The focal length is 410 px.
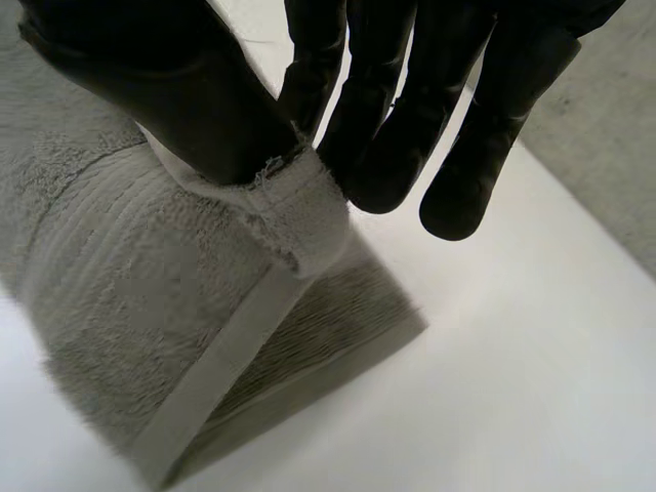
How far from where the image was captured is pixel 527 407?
0.292 metres

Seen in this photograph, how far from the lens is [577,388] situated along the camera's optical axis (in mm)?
328

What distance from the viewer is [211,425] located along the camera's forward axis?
0.662 feet

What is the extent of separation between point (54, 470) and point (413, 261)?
0.258 m

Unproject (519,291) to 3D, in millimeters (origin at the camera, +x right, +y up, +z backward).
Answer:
(178, -45, -368)

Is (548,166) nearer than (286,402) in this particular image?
No

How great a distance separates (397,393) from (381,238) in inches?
4.83

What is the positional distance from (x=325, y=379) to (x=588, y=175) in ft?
1.657

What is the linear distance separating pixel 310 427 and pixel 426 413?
3.18 inches

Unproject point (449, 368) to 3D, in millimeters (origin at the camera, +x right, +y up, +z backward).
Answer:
(87, -88, -281)

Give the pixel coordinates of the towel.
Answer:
(298, 210)

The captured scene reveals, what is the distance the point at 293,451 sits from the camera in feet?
0.690

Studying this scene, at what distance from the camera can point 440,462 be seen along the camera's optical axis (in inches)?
9.47

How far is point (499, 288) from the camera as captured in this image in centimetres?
35.9

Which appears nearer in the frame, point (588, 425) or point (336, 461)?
point (336, 461)

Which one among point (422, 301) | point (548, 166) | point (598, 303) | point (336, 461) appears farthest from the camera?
point (548, 166)

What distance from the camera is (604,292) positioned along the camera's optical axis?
441 mm

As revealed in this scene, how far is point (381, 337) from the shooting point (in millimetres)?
270
